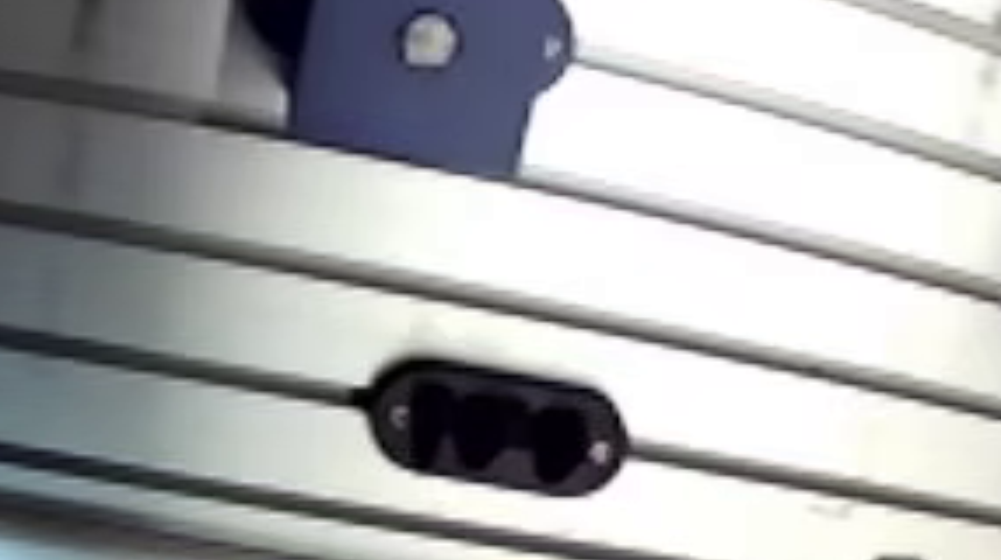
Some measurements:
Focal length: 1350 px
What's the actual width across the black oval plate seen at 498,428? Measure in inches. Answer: 1.7 inches or so.
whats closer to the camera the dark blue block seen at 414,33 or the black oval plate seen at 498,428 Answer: It's the dark blue block.
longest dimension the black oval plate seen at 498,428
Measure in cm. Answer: Roughly 11.0 centimeters.
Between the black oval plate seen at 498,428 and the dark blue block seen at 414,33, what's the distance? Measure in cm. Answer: approx 17.3 centimeters
